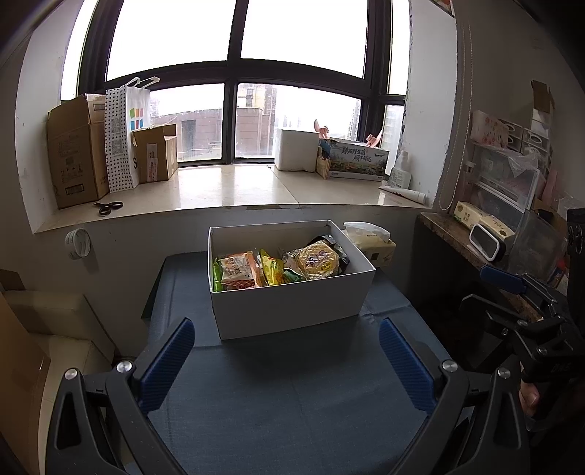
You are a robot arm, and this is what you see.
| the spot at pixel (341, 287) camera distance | 379 millimetres |
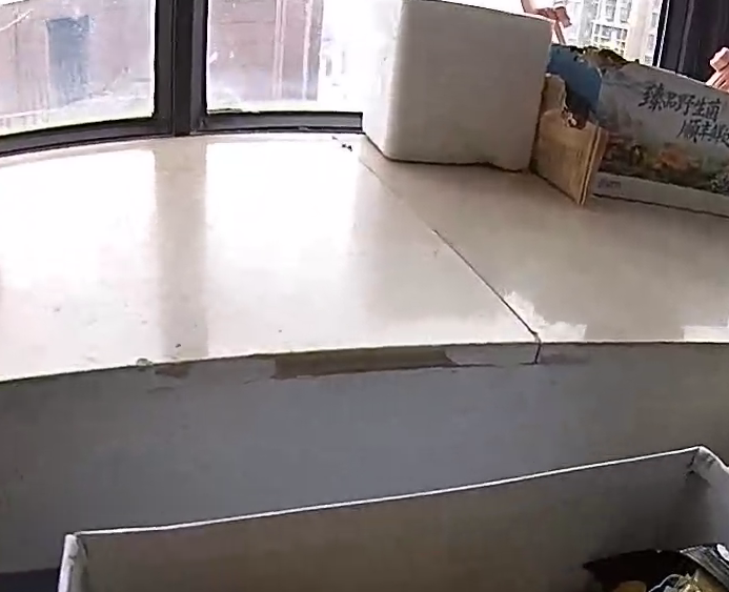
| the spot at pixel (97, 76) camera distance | 737 millimetres |
